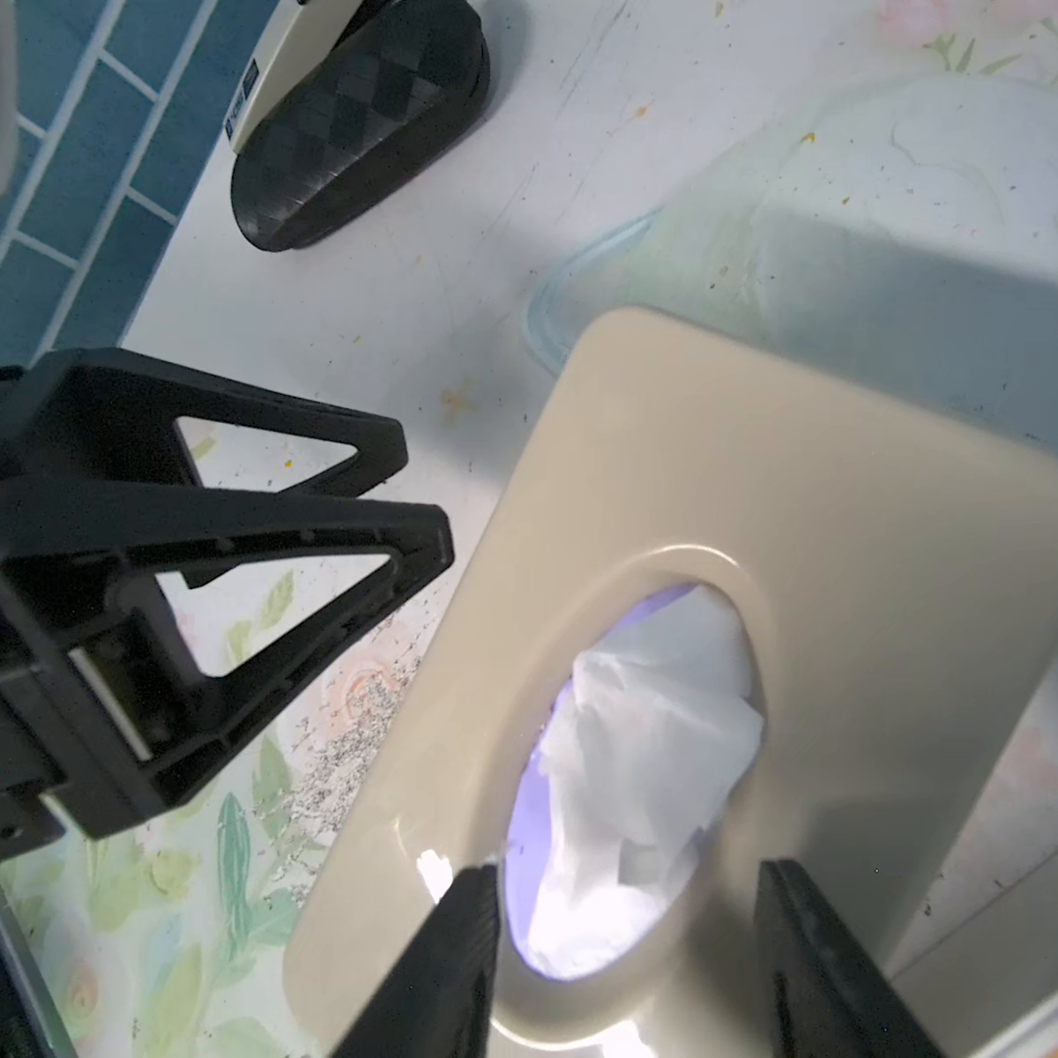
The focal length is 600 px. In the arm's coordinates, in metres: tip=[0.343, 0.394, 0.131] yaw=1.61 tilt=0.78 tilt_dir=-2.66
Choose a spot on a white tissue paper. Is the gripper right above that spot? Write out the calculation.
White tissue paper: at (652, 736)
Where the gripper would land: (645, 862)
Offset right in the picture ≈ 0.003 m
Offset up in the picture ≈ 0.021 m
Picture right, in the arm's axes = (cos(yaw), sin(yaw)) = (cos(1.61), sin(1.61)) = (-0.039, 0.999)
Picture up, in the arm's axes = (-sin(yaw), cos(yaw)) = (-0.999, -0.039)
Move = offset right × picture right + offset up × picture up = 0.003 × (-0.039, 0.999) + 0.021 × (-0.999, -0.039) = (-0.021, 0.002) m
Target = tip + move = (0.343, 0.394) + (-0.021, 0.002) = (0.322, 0.396) m
Length of the move = √((-0.021)² + 0.002²) = 0.021 m
Lined up (within 0.02 m)? 0.021 ≥ 0.02, so no
